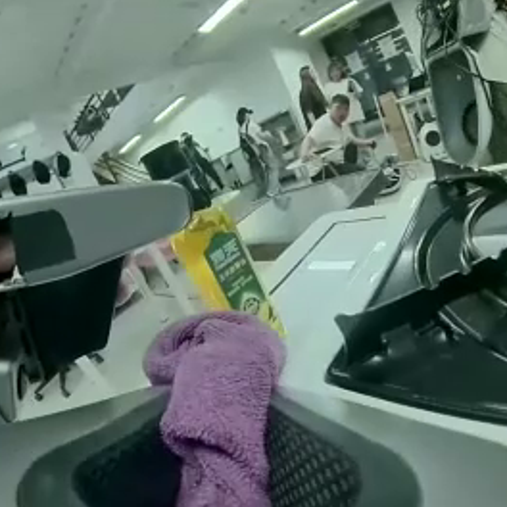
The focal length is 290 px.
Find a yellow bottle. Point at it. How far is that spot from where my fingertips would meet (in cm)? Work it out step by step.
Where the fingertips would meet: pixel (205, 377), depth ~ 10.7 cm
Yellow bottle: pixel (210, 250), depth ~ 22.8 cm
Forward = object depth - fingertip depth = 22.8 - 10.7 = 12.1 cm
Right of the fingertips ~ -0.4 cm
Down from the fingertips ~ -4.6 cm
Straight-line distance = sqrt(forward**2 + right**2 + down**2) = sqrt(12.1**2 + (-0.4)**2 + (-4.6)**2) = 13.0 cm
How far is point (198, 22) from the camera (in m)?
3.64
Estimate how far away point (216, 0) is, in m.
3.24
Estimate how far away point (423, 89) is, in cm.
296.0
